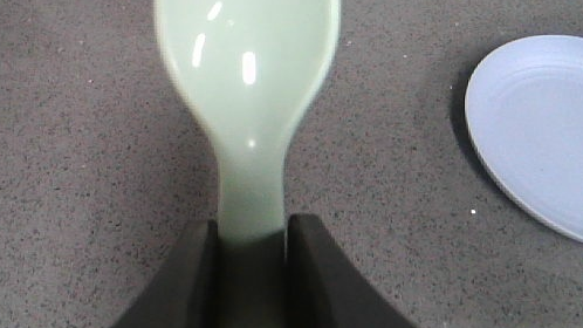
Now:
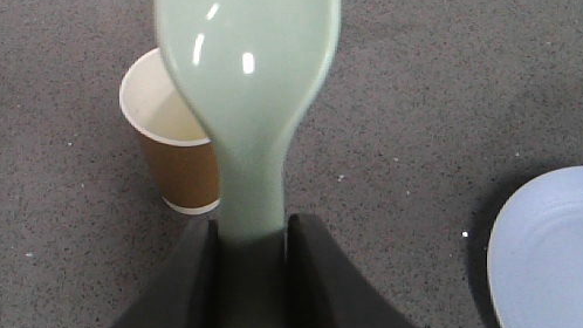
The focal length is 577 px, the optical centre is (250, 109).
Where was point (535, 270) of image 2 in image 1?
[507, 111]
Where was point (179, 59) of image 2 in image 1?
moved
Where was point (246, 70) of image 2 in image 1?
moved
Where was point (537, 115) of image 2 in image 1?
[523, 5]
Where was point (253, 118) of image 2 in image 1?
moved
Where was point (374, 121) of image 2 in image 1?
[380, 4]
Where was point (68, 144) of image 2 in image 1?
[123, 8]
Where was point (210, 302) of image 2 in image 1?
on the gripper
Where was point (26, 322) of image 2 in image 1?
[90, 125]
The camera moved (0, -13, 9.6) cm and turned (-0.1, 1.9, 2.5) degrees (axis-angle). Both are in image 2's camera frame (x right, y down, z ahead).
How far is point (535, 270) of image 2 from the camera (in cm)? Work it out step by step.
Same point in image 1: (507, 111)
Lens distortion: small
Without the rotation = (507, 111) rotated by (0.1, -1.9, -2.5) degrees = (484, 99)
Shift in y = 99 - 270 = -171 px
Pixels from centre = 99 - 109 = -10 px
Depth = (focal length * move down - pixels from centre * move ahead) / shift = (577 * (-13) - (-10) * 9.6) / (-171) = (-7501 - (-96)) / (-171) = -7405 / (-171) = 43.3 cm
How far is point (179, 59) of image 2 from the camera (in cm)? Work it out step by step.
Same point in image 1: it moved, so can't triangulate
Estimated depth ≈ 11.8 cm
